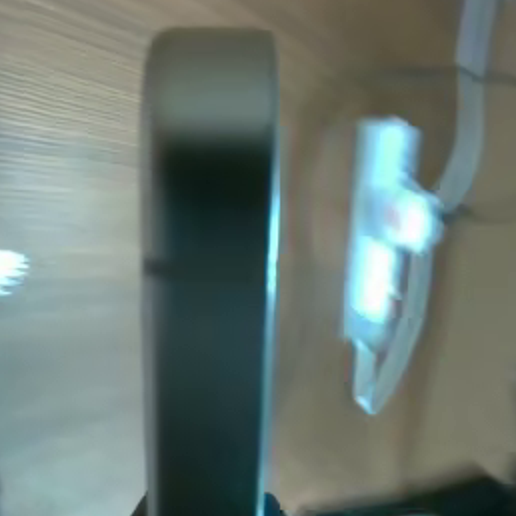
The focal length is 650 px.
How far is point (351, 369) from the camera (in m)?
0.63
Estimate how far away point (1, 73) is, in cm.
24.6
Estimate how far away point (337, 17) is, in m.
0.47
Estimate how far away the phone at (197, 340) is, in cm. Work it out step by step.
Real span: about 1.0 cm
Opposite edges: (144, 340), (270, 340)
Apparent span = 270 - 144 = 126 px
Depth = focal length * real span / apparent span = 650 * 1.0 / 126 = 5.2 cm
